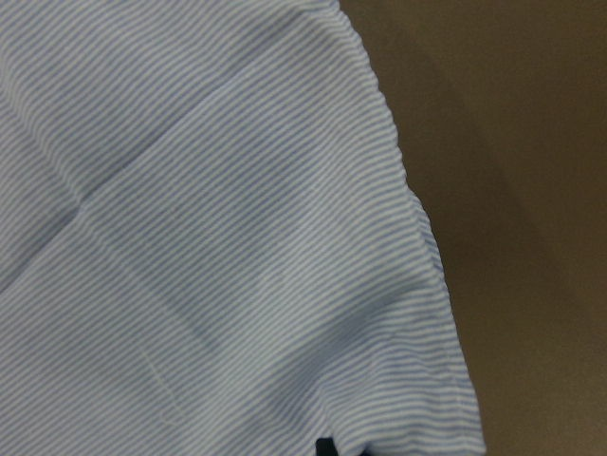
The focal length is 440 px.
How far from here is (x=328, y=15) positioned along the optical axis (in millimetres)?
162

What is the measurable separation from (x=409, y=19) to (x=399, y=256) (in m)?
0.096

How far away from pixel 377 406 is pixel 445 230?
0.236 feet

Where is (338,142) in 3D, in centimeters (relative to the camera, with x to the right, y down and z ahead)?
(1.2, -3.2, 16.4)

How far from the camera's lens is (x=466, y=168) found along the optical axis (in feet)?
0.573

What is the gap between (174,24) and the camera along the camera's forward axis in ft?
0.555

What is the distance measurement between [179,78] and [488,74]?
0.397 ft

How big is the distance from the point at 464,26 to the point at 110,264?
0.556ft

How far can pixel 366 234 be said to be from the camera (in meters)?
0.157

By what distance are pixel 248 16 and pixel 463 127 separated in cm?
9.3

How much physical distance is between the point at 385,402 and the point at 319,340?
3.1 cm

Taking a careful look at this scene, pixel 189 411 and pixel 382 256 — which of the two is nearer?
pixel 382 256

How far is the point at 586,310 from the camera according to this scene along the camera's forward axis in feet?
0.565

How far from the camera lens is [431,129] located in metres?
0.175

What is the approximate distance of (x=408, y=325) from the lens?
6.19 inches

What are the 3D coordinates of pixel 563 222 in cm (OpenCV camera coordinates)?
(10.2, -0.1, 17.2)

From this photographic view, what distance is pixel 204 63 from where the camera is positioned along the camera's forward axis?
0.548ft

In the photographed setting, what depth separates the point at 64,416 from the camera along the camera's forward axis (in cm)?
18.1

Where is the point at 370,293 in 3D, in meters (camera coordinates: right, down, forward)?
(0.024, 0.024, 0.158)
